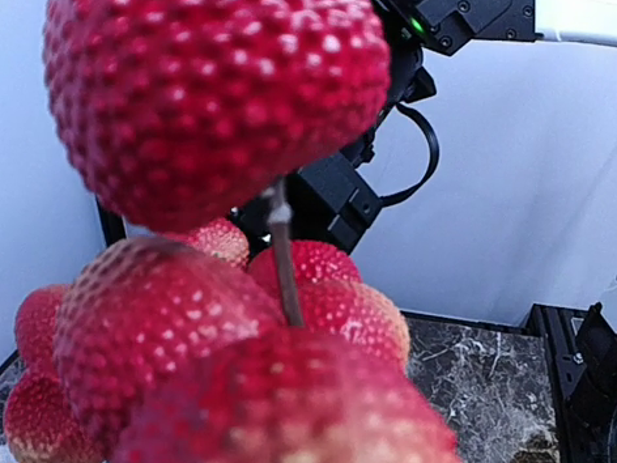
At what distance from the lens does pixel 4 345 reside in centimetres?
52.7

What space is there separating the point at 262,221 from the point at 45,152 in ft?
1.831

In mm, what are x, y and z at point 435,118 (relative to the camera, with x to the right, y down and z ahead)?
(164, -146, 551)

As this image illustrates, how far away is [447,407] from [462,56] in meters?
0.417

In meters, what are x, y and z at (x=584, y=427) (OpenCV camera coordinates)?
(0.316, 0.214, 0.407)

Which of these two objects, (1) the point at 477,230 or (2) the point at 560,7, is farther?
(1) the point at 477,230

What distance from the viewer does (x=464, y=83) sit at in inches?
20.44

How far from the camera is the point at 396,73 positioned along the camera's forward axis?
23.4cm

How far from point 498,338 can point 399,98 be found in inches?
17.71

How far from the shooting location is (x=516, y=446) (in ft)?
1.356

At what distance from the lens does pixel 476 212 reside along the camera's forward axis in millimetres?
594

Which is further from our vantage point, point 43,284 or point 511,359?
point 43,284

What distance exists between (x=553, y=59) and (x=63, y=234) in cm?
74.9

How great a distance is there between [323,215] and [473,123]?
42.8 centimetres

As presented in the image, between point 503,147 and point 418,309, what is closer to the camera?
point 503,147

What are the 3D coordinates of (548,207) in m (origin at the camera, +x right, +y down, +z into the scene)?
(0.332, -0.038, 0.562)

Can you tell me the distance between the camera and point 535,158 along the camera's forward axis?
53.8cm

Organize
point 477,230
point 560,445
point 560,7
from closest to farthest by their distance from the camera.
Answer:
point 560,7, point 560,445, point 477,230

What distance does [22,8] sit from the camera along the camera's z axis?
49.6 cm

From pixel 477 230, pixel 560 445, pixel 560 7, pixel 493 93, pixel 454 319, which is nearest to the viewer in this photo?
pixel 560 7

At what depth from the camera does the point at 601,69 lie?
1.503 ft

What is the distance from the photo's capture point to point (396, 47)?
0.757 feet

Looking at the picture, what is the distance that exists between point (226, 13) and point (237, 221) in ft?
0.507
